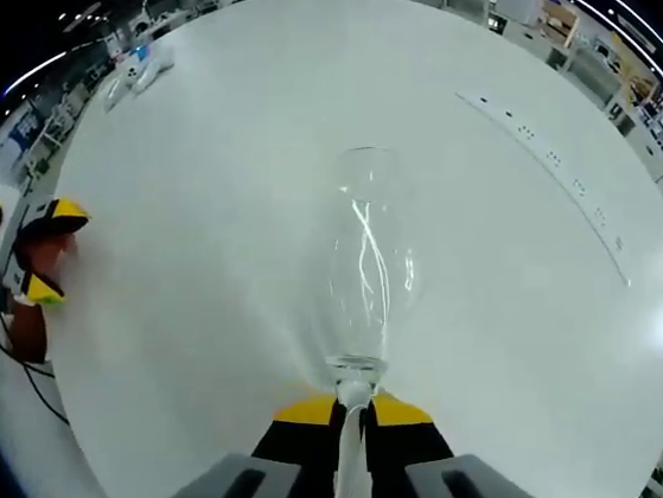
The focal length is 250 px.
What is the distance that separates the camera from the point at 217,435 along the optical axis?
4.37 inches

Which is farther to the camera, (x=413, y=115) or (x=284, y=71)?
(x=284, y=71)

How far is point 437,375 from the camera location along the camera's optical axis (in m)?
0.120

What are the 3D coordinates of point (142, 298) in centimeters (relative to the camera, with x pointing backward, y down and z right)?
(-15.0, 3.2, -14.5)

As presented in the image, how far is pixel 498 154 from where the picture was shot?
18.6cm

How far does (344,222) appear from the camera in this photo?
0.162m

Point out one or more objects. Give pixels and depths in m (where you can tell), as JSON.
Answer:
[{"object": "broad white desk", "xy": [182, 269], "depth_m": 0.156}, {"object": "long thin strip", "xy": [550, 164], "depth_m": 0.185}, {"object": "stemmed glass", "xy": [364, 269]}]

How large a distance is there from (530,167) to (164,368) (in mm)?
352

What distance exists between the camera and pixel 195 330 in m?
0.139

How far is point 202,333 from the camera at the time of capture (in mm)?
138

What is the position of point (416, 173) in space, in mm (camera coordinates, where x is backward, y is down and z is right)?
(-176, -58, 63)

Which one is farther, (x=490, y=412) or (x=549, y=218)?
(x=549, y=218)

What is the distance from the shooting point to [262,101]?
22.9 cm

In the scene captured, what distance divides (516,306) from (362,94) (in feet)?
0.777

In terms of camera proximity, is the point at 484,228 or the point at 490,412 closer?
the point at 490,412

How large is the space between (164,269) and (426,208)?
7.65 inches

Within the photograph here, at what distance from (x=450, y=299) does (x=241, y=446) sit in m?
0.157

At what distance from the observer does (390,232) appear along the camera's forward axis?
0.157 metres
